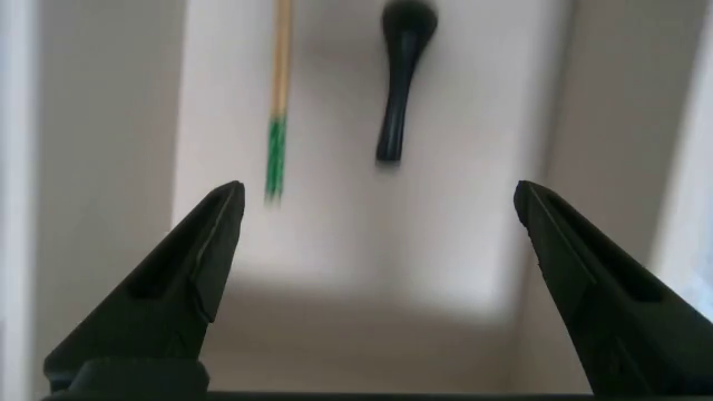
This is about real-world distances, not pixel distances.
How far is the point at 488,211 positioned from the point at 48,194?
320 millimetres

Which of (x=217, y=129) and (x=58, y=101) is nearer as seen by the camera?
(x=58, y=101)

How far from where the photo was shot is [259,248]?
0.341 metres

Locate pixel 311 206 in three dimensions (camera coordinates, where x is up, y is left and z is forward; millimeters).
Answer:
(-8, 39, 334)

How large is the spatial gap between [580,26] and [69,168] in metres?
0.386

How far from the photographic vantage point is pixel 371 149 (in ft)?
1.068

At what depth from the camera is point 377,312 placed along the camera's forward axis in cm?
34.1

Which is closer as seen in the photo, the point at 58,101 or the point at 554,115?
the point at 58,101

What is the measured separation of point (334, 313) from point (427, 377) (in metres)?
0.107

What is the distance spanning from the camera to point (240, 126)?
12.89 inches

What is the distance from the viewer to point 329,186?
1.087 feet

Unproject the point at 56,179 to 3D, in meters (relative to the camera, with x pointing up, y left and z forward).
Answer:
(0.011, 0.178, 0.215)

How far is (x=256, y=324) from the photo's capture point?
349mm

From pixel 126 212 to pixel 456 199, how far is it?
27.0cm

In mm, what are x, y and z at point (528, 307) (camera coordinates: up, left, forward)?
(-99, -158, 325)

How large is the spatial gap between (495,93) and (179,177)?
11.46 inches

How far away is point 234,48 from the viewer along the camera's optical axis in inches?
12.51

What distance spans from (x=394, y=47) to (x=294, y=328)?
0.891ft

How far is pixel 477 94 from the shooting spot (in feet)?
1.028

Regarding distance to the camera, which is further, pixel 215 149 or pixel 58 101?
pixel 215 149

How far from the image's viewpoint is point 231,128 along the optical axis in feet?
1.074
